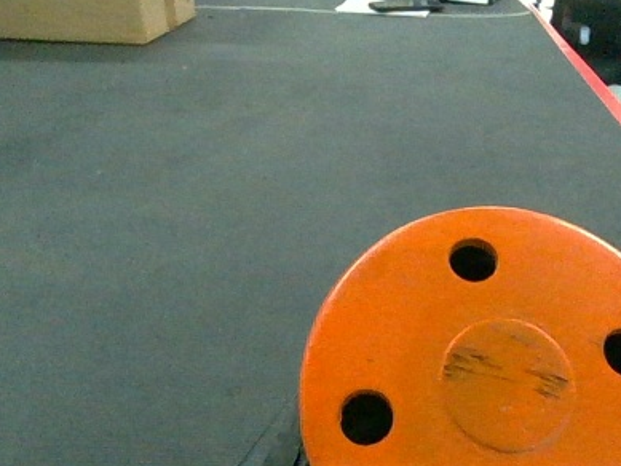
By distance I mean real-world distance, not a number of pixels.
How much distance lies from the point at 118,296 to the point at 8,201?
224mm

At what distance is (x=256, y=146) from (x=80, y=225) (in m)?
0.24

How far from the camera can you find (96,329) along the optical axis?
474 mm

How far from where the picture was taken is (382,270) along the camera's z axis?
71mm

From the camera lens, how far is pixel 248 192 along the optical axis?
2.185 ft

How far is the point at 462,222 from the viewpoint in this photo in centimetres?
7.1

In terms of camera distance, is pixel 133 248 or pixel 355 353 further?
pixel 133 248

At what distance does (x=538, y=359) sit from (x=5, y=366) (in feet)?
1.46

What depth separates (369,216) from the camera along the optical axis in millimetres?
617

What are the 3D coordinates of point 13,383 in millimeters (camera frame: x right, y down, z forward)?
(-186, 96, 429)

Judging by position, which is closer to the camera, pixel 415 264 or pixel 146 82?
pixel 415 264

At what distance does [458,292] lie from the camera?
0.226 feet

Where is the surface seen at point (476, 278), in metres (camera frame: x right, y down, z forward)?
(0.020, 0.005, 0.075)

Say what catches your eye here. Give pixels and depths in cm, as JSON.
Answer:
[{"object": "orange cap", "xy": [506, 401], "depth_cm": 6.6}]

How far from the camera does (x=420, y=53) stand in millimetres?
1134

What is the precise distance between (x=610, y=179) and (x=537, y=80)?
361 mm

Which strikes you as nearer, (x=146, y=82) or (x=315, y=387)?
(x=315, y=387)

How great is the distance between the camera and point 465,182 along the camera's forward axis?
0.68 metres
